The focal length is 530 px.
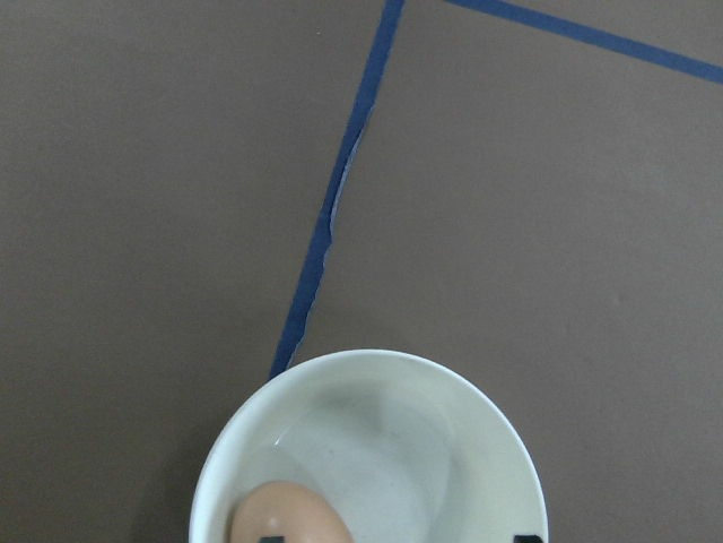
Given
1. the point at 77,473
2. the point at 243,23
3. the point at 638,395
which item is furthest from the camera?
the point at 243,23

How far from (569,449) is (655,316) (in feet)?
0.25

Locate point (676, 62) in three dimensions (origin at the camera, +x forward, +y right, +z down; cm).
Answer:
(27.6, 16.6, -11.2)

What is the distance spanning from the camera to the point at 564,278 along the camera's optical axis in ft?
0.82

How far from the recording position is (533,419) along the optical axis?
235 millimetres

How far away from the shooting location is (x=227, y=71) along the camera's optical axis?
25.8 centimetres

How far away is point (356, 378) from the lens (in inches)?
8.39

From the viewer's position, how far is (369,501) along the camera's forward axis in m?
0.22

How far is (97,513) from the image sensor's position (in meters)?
0.21

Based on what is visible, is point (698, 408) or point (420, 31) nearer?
point (698, 408)

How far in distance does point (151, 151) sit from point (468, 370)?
0.586 feet

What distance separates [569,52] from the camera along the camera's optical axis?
0.27 meters

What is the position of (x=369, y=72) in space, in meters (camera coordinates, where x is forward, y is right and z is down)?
(0.263, 0.004, -0.101)

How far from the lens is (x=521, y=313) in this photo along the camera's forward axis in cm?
24.4

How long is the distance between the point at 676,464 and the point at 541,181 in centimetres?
14.3

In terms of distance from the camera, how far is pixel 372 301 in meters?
0.24

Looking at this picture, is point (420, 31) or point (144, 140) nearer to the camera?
point (144, 140)

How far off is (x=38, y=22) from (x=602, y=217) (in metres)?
0.29

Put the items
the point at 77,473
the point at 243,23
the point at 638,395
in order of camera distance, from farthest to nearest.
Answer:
the point at 243,23
the point at 638,395
the point at 77,473

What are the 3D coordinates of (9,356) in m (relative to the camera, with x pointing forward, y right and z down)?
(0.224, -0.151, 0.035)

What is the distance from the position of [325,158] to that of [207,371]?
0.11 metres

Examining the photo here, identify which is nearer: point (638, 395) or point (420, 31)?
point (638, 395)

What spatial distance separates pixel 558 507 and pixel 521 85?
201mm
